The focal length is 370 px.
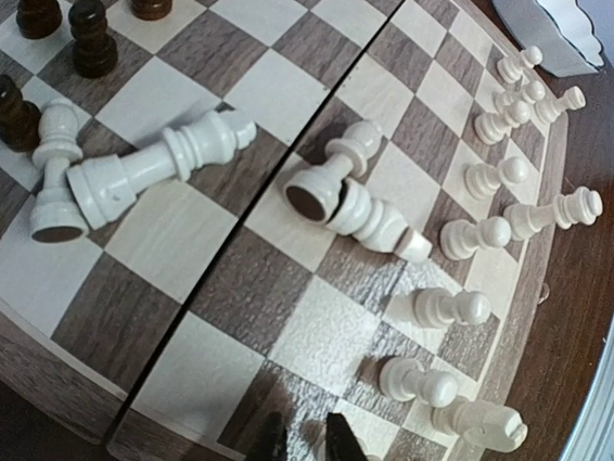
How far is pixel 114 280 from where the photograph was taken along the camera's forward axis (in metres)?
0.093

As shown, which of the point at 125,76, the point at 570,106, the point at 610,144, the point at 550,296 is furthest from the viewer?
the point at 610,144

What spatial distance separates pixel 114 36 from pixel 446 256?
15.1 cm

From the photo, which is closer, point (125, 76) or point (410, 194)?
point (125, 76)

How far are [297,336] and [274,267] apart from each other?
2.3cm

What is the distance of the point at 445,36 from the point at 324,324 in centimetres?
15.9

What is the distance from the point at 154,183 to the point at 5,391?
96 millimetres

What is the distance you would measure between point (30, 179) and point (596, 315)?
35.7 cm

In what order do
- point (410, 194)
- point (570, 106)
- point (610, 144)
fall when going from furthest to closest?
1. point (610, 144)
2. point (570, 106)
3. point (410, 194)

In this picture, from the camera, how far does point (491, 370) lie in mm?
140

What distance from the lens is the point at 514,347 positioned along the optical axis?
14.8 cm

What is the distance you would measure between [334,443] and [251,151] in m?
0.088

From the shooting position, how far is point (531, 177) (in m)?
0.174

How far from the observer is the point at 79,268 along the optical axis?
90mm

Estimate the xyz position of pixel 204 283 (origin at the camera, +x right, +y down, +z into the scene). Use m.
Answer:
(-0.030, 0.015, 0.103)

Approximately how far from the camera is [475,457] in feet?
0.428

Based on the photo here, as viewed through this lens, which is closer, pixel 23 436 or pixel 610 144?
pixel 23 436

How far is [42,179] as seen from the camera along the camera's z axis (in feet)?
0.293

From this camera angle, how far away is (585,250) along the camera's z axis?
0.232 m

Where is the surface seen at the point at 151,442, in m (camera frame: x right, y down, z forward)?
(-0.045, 0.061, 0.087)

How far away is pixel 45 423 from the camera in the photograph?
9.5 cm

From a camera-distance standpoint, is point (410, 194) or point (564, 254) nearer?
point (410, 194)

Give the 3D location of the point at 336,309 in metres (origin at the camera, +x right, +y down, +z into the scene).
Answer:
(0.010, 0.026, 0.117)
